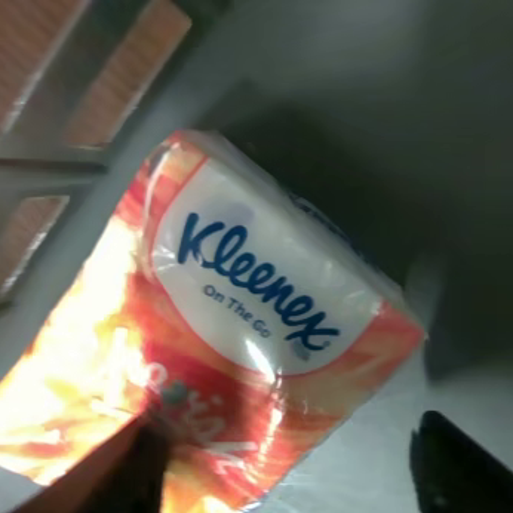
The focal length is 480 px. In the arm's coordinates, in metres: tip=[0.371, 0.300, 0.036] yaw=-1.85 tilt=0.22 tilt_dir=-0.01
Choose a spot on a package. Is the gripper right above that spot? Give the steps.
Package: pixel (227, 319)
Where the gripper would land: (281, 437)
Error right in the picture: about -0.008 m
Error up in the picture: about 0.029 m
Picture right, in the arm's axes = (cos(yaw), sin(yaw)) = (cos(-1.85), sin(-1.85)) = (-0.276, -0.961)
Picture up, in the arm's axes = (-sin(yaw), cos(yaw)) = (0.961, -0.276)
Move = error right * picture right + error up * picture up = -0.008 * (-0.276, -0.961) + 0.029 * (0.961, -0.276) = (0.030, 0.000) m
New position = tip + move = (0.371, 0.300) + (0.030, 0.000) = (0.401, 0.300) m
Distance to move = sqrt(0.030^2 + 0.000^2) = 0.030 m
Lined up (within 0.02 m)? 0.030 >= 0.02, so no
